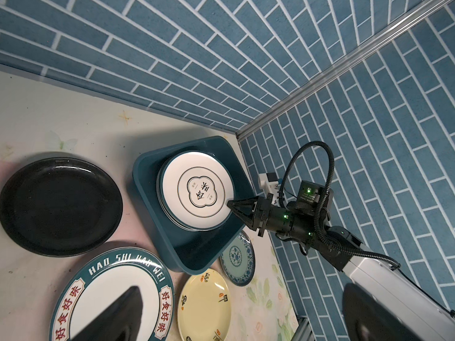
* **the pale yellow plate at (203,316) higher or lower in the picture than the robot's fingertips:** Lower.
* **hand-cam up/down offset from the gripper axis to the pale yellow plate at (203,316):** 37.0 centimetres down.
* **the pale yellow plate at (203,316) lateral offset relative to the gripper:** 7.8 centimetres to the left.
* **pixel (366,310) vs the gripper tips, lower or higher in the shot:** Lower.
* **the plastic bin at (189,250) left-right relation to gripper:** Left.
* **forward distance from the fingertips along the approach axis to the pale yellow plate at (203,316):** 21.2 centimetres.
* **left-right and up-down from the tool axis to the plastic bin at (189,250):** 11.4 centimetres to the left; 26.5 centimetres down.
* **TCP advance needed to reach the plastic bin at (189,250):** 28.7 centimetres.
